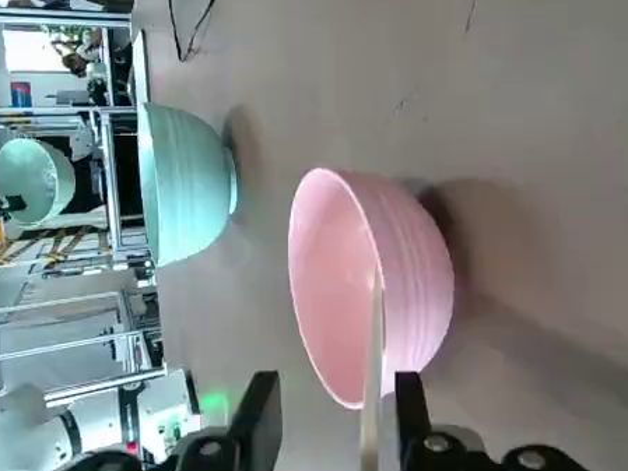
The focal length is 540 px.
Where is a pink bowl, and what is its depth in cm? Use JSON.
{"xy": [330, 249], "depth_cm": 32.2}
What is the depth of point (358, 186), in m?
0.243
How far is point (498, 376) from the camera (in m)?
0.248
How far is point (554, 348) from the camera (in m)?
0.216
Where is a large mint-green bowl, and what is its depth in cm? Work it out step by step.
Pixel: (188, 167)
Opposite edges: (182, 111), (195, 253)
Size in the image = √((195 − 182)² + (253 − 111)²) = 143 px
True size ≈ 16.5 cm
Distance = focal length × true size / size in the image = 540 × 16.5 / 143 = 62.3 cm
